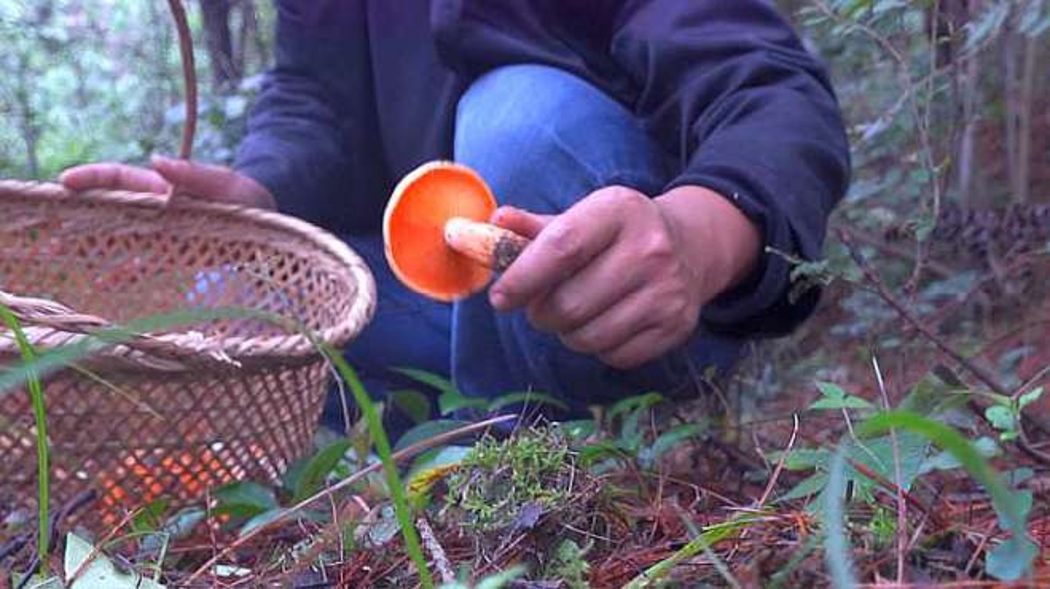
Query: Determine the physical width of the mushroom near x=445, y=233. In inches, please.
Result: 2.8 inches.
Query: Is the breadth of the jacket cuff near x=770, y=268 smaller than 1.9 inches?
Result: No.
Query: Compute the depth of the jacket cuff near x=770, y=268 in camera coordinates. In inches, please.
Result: 41.2 inches.
